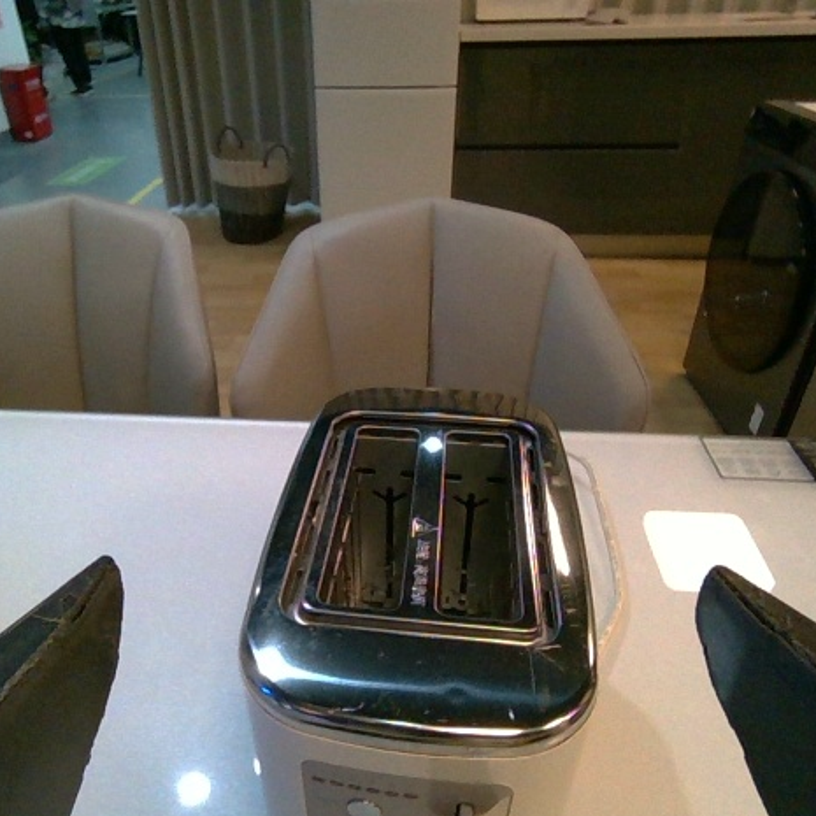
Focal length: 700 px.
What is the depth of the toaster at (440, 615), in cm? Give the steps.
Actual size ≈ 14.9 cm
Endpoints: (246, 615), (592, 615)
Size in pixels = 592 - 246 = 346 px
Depth = focal length × actual size / size in pixels = 700 × 14.9 / 346 = 30.1 cm
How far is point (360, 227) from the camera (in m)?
0.88
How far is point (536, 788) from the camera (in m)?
0.28
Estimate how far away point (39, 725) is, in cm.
7.7
